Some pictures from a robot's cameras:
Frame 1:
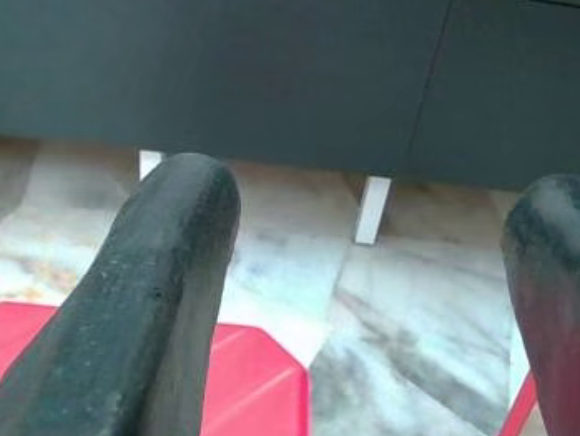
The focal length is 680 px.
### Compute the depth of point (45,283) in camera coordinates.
107.7 centimeters, roughly.

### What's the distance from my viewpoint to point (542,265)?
Estimated at 8.7 centimeters.

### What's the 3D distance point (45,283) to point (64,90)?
Looks like 31.1 centimeters.

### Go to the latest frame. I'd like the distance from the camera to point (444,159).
Its depth is about 101.9 centimeters.

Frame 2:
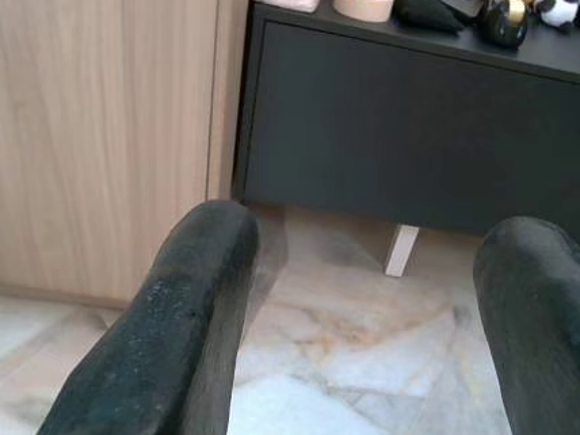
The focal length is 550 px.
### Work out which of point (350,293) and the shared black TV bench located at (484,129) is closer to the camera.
Closer: the shared black TV bench located at (484,129)

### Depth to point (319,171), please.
Close to 92.9 centimeters.

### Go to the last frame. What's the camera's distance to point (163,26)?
63.1 centimeters from the camera.

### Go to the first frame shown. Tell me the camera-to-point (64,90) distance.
Roughly 96.1 centimeters.

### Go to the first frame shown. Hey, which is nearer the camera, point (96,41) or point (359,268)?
Point (96,41) is closer to the camera.

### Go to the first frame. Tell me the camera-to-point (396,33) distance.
I'd estimate 89.7 centimeters.

